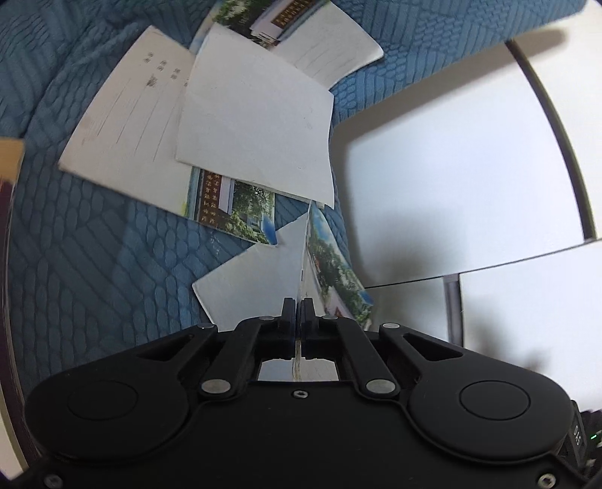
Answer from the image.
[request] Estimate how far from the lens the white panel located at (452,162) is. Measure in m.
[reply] 0.373 metres
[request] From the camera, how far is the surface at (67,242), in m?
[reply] 0.128 metres
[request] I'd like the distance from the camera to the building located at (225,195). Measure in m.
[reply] 0.232 metres
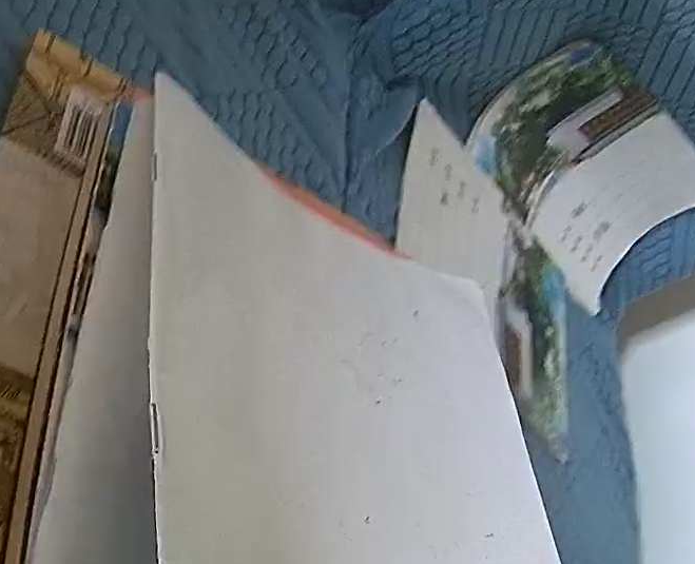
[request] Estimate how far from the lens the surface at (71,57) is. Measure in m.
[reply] 0.289 metres
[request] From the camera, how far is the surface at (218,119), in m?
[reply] 0.357 metres
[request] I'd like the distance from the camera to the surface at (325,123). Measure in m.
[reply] 0.429 metres
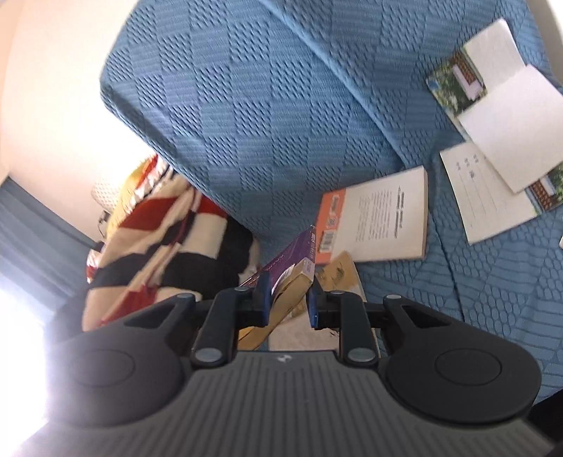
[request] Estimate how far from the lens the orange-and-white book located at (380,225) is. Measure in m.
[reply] 0.362 metres
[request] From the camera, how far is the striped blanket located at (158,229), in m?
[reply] 0.577 metres
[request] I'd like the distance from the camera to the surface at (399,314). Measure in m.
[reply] 0.073 metres
